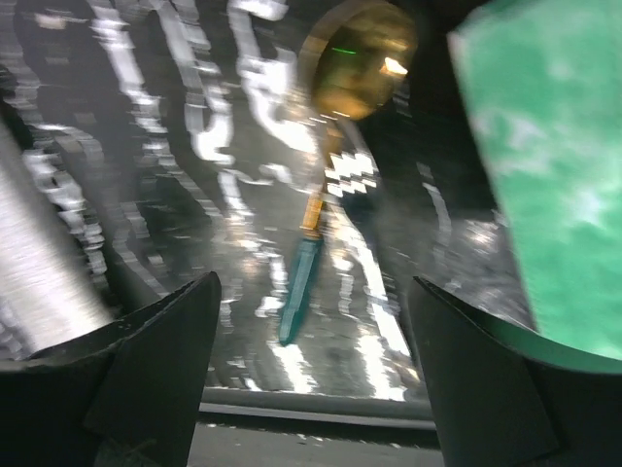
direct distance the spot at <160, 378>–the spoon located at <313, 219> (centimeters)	11.7
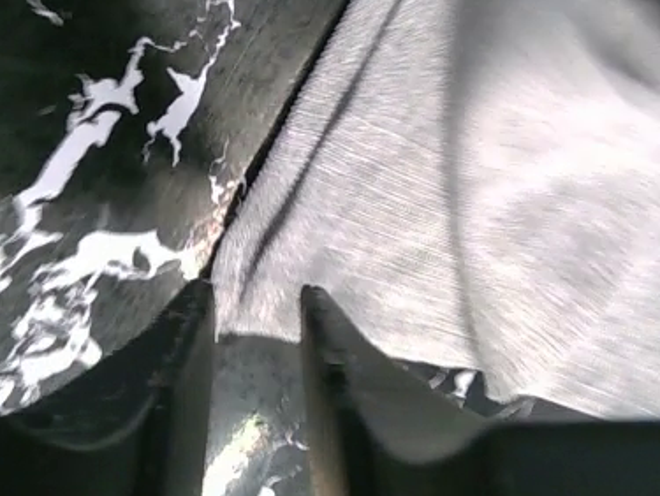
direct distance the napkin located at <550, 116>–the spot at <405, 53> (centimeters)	5.6
